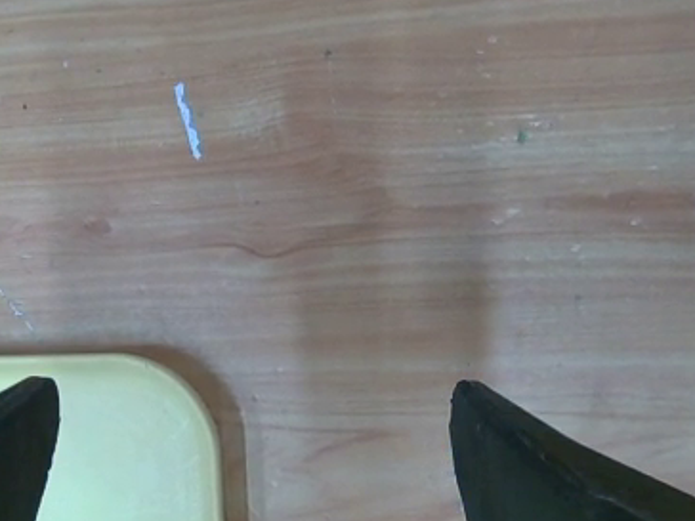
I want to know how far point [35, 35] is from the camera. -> 25.1 centimetres
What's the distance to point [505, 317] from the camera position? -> 23.9 centimetres
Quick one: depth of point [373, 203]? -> 24.2 centimetres
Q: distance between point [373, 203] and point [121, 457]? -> 12.0 centimetres
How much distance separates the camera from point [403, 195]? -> 24.2 centimetres
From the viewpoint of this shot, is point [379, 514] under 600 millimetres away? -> Yes
